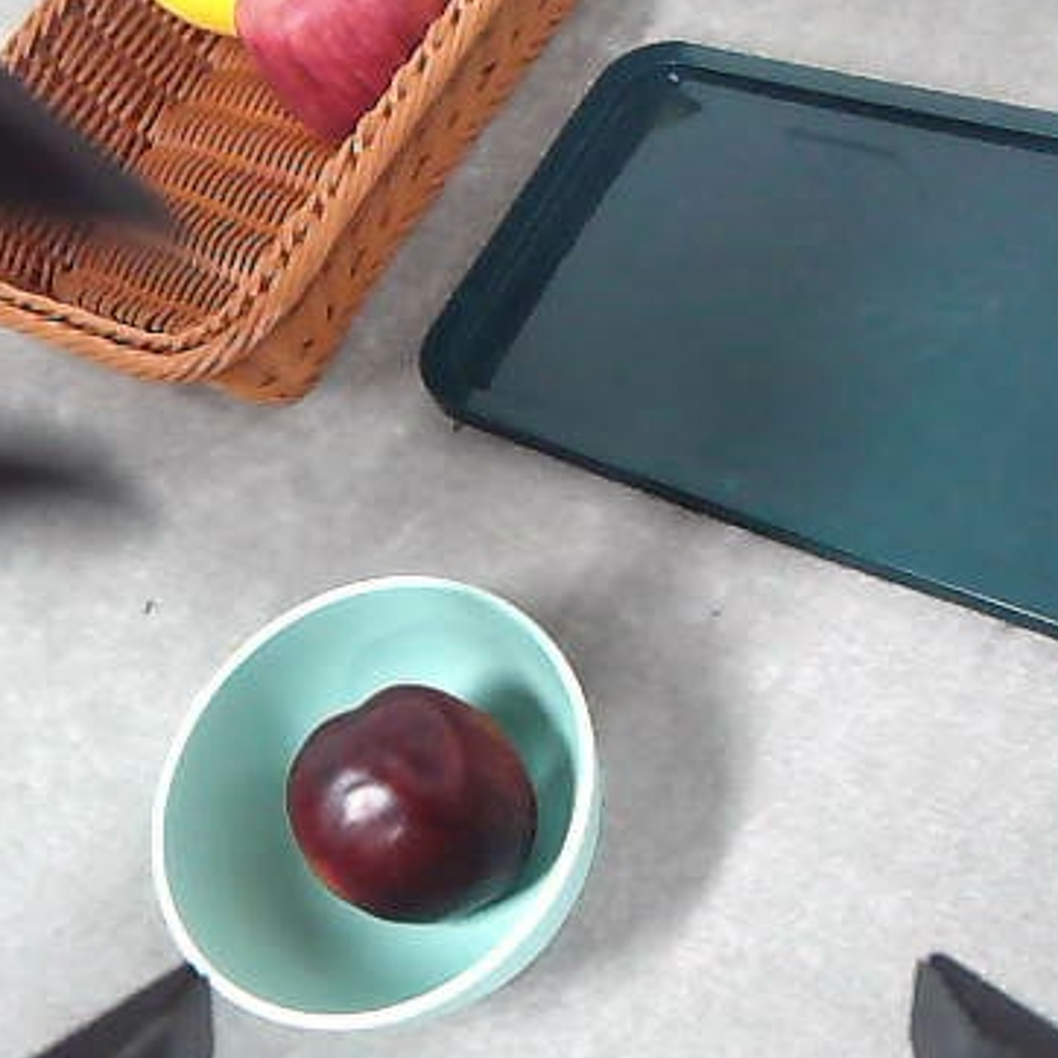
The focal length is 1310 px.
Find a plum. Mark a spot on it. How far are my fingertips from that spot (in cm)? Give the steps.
Where the fingertips would meet: pixel (571, 1002), depth ≈ 12.3 cm
Plum: pixel (413, 805), depth ≈ 30.6 cm
Ahead = object depth - fingertip depth = 30.6 - 12.3 = 18.3 cm
Right of the fingertips ≈ -3.5 cm
Down from the fingertips ≈ -0.2 cm
Total distance = √(ahead² + right² + down²) = √(18.3² + (-3.5)² + (-0.2)²) = 18.6 cm
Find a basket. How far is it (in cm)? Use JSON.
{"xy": [220, 220], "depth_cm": 50.7}
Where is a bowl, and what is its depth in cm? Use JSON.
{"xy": [232, 866], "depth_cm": 33.9}
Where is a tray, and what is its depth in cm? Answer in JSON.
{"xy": [916, 340], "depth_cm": 39.7}
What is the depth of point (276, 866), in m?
0.351
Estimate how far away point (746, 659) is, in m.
0.374
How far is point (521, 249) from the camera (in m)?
0.461
